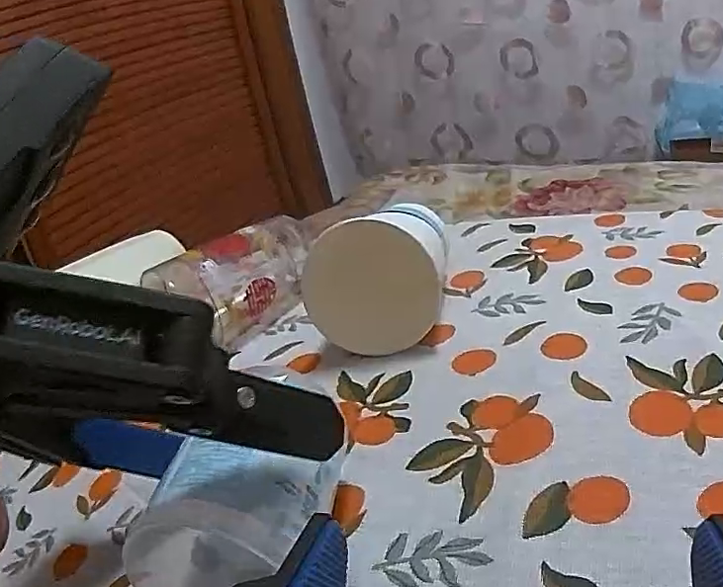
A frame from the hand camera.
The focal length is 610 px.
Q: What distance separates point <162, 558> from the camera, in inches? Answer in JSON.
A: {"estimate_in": 6}
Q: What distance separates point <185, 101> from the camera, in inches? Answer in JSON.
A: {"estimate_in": 49}
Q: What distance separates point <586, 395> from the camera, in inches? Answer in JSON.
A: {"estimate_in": 9}
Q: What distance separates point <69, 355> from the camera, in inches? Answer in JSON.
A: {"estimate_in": 4}
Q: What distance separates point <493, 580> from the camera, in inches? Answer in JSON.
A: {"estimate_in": 6}
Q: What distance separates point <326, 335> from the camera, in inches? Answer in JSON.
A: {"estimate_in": 12}
